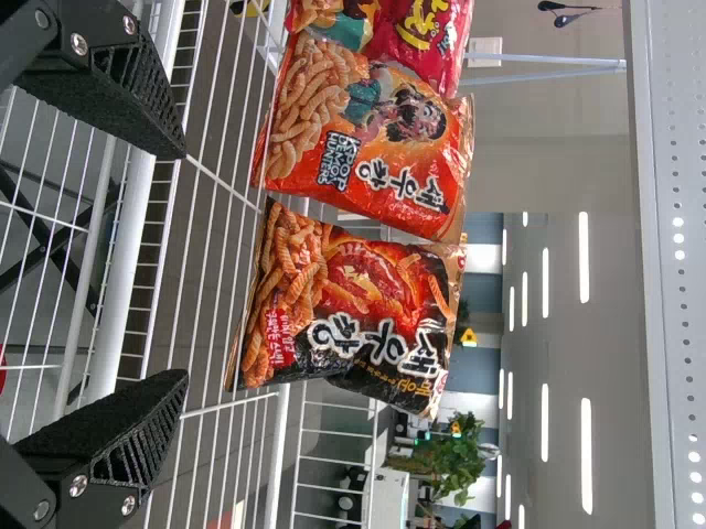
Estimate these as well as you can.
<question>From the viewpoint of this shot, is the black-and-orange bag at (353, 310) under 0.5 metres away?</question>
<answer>Yes.</answer>
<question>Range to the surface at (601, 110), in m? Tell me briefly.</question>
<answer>1.419 metres.</answer>
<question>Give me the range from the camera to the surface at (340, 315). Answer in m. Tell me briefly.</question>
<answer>About 0.374 metres.</answer>
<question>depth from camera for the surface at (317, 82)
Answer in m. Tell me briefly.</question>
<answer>0.407 metres or so.</answer>
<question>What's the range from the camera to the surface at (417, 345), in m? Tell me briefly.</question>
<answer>Somewhere near 0.389 metres.</answer>
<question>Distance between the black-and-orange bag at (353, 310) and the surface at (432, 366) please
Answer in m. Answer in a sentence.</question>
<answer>I'd say 0.092 metres.</answer>
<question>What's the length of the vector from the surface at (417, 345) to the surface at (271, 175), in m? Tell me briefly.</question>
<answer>Straight line: 0.202 metres.</answer>
